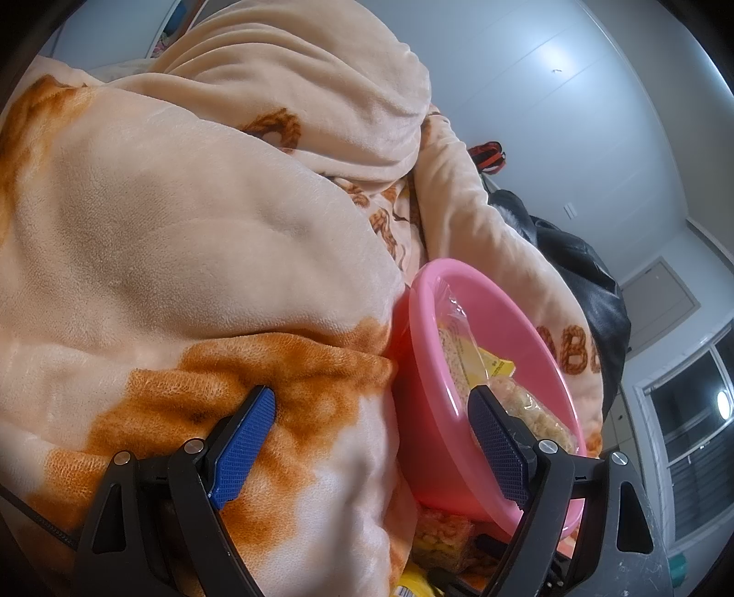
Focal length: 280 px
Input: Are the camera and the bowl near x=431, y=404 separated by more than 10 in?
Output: no
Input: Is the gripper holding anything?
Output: No, its jaws are open with nothing held between them.
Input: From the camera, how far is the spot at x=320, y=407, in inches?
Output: The estimated depth of the spot at x=320, y=407 from the camera is 4.3 in.
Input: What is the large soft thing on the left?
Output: A beige and orange-brown plush blanket
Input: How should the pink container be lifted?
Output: Keep it upright and support it well so the packages inside don't fall out.
